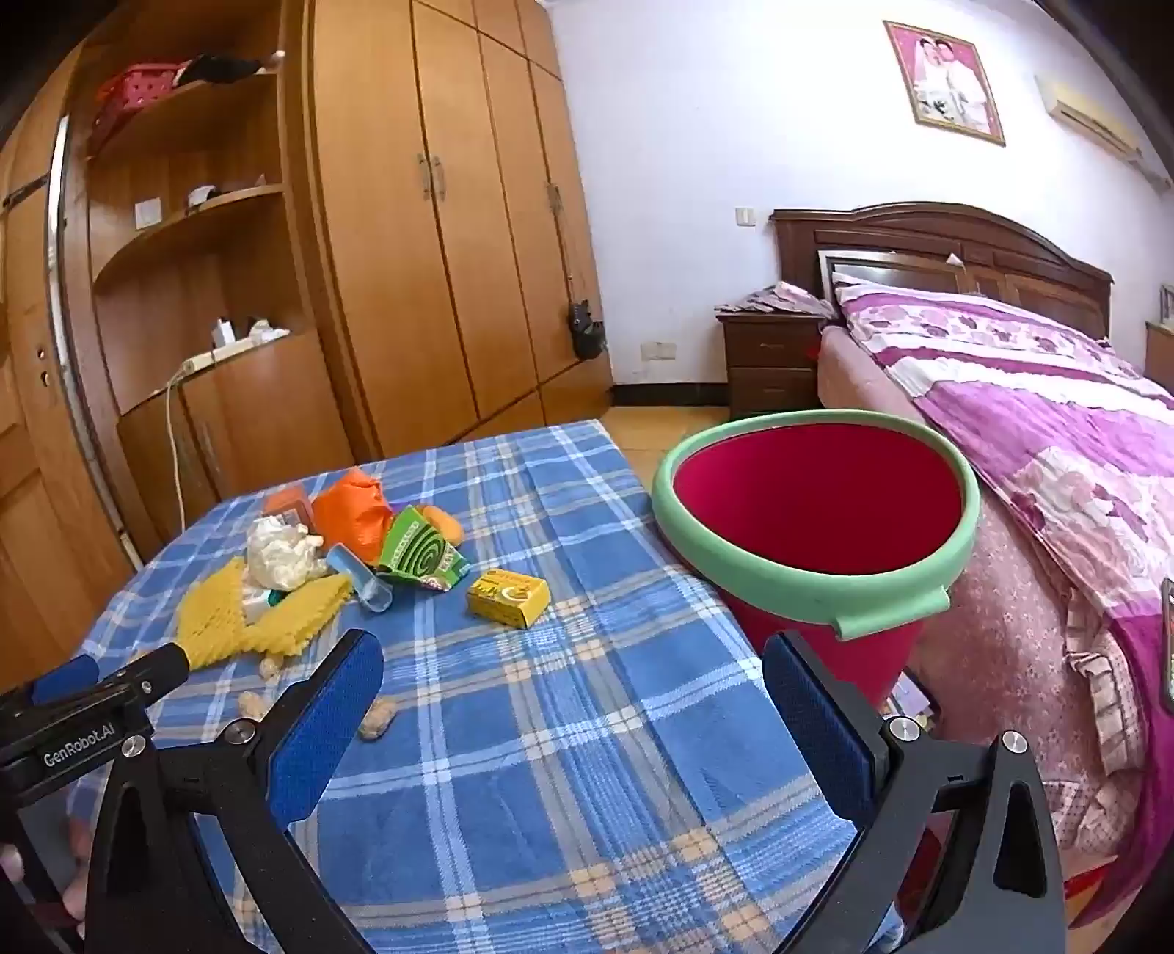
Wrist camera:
| viewer distance to the small yellow box @ (507, 597) | 24 cm. |
| the nightstand @ (772, 352) or the bucket @ (829, 525) nearer camera | The bucket. |
| max dimension of the small yellow box @ (507, 597) | 5 cm. |
